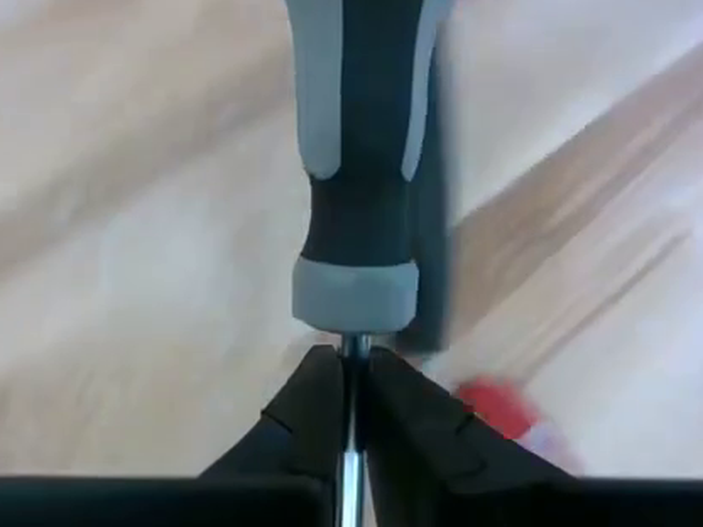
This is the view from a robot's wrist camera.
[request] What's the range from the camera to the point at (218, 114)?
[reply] Somewhere near 22.7 cm.
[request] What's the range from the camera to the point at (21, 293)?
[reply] Somewhere near 19.7 cm.
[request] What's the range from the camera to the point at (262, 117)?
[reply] Somewhere near 23.2 cm.
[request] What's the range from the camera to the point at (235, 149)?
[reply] Somewhere near 22.7 cm.
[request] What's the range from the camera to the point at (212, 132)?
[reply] Somewhere near 22.6 cm.
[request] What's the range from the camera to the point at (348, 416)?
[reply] Somewhere near 8.8 cm.
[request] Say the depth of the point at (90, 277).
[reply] I'd estimate 20.5 cm.
